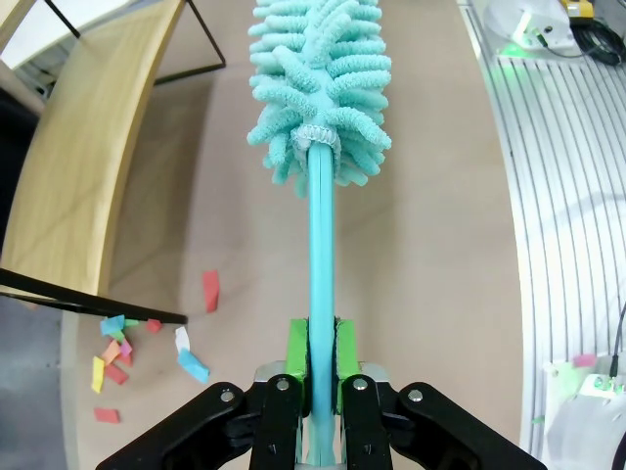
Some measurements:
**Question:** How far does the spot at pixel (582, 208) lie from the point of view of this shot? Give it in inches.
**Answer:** 19.3in

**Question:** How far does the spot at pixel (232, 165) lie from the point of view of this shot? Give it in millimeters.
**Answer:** 460mm

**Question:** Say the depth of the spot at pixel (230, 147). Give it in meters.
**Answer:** 0.470m

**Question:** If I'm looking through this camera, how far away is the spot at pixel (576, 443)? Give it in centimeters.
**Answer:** 33.3cm

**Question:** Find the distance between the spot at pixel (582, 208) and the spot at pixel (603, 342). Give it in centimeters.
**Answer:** 23.0cm

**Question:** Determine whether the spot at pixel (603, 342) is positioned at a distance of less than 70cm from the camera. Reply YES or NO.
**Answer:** YES

